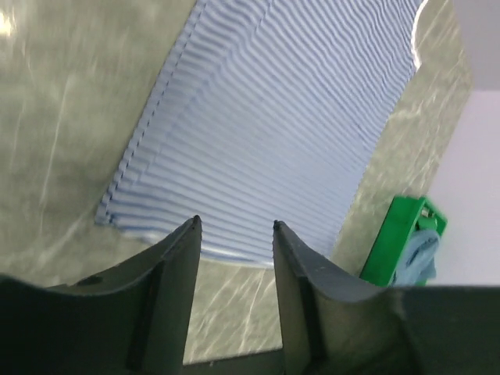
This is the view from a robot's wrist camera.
The left/right gap between the gripper fingers and the striped cloth at (276, 93) measures 3.5 centimetres right.
Moving straight along its axis, the tool tip reaches the level of the striped cloth at (276, 93) after 22.5 centimetres.
